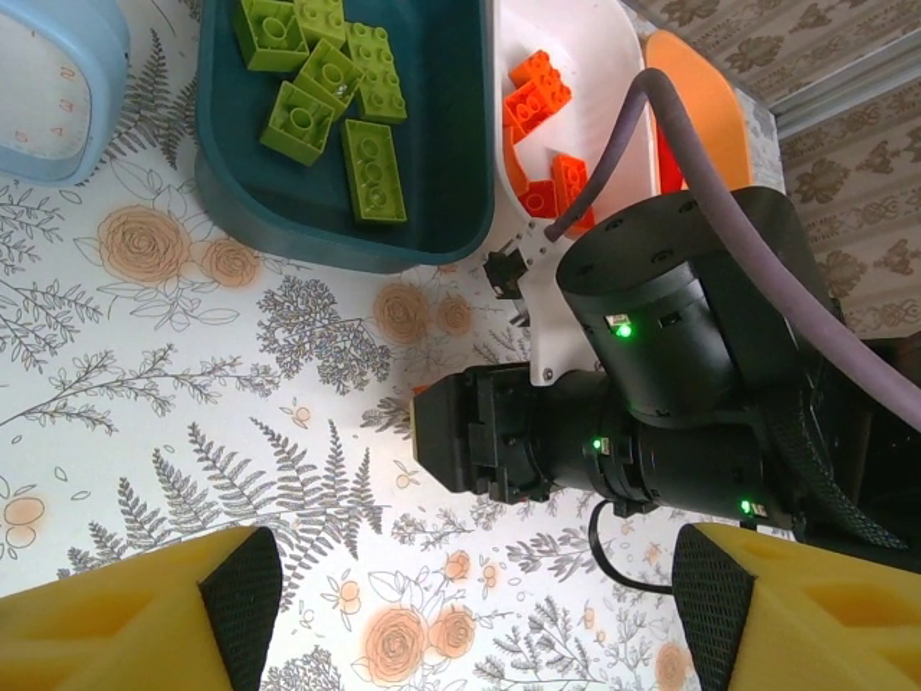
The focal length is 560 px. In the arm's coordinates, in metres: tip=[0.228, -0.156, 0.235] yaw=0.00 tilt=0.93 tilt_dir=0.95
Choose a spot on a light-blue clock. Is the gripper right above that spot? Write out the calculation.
Light-blue clock: pixel (62, 46)
Going straight down, the gripper lands at: (187, 517)
Gap right in the picture ≈ -0.075 m
Gap up in the picture ≈ 0.160 m
Picture right, in the arm's axes = (cos(yaw), sin(yaw)) = (cos(0.00), sin(0.00)) = (1.000, 0.000)
Picture up, in the arm's axes = (-sin(yaw), cos(yaw)) = (0.000, 1.000)
Move = gap right × picture right + gap up × picture up = -0.075 × (1.000, 0.000) + 0.160 × (0.000, 1.000) = (-0.075, 0.160) m
Target = tip + move = (0.228, -0.156) + (-0.075, 0.160) = (0.153, 0.004) m
Distance to move = √((-0.075)² + 0.160²) = 0.177 m
Lined up (within 0.02 m)? 0.177 ≥ 0.02, so no
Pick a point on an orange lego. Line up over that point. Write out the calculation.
Orange lego: pixel (570, 173)
Going straight down, the gripper lands at: (187, 517)
Gap right in the picture ≈ 0.258 m
Gap up in the picture ≈ 0.265 m
Picture right, in the arm's axes = (cos(yaw), sin(yaw)) = (cos(0.00), sin(0.00)) = (1.000, 0.000)
Picture up, in the arm's axes = (-sin(yaw), cos(yaw)) = (0.000, 1.000)
Move = gap right × picture right + gap up × picture up = 0.258 × (1.000, 0.000) + 0.265 × (0.000, 1.000) = (0.258, 0.265) m
Target = tip + move = (0.228, -0.156) + (0.258, 0.265) = (0.486, 0.109) m
Distance to move = √(0.258² + 0.265²) = 0.370 m
Lined up to begin with (within 0.02 m)? 0.370 ≥ 0.02, so no
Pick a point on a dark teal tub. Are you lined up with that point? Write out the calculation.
Dark teal tub: pixel (452, 114)
Going straight down, the gripper lands at: (187, 517)
Gap right in the picture ≈ 0.123 m
Gap up in the picture ≈ 0.248 m
Picture right, in the arm's axes = (cos(yaw), sin(yaw)) = (cos(0.00), sin(0.00)) = (1.000, 0.000)
Picture up, in the arm's axes = (-sin(yaw), cos(yaw)) = (0.000, 1.000)
Move = gap right × picture right + gap up × picture up = 0.123 × (1.000, 0.000) + 0.248 × (0.000, 1.000) = (0.123, 0.248) m
Target = tip + move = (0.228, -0.156) + (0.123, 0.248) = (0.351, 0.092) m
Distance to move = √(0.123² + 0.248²) = 0.277 m
Lined up (within 0.02 m)? 0.277 ≥ 0.02, so no
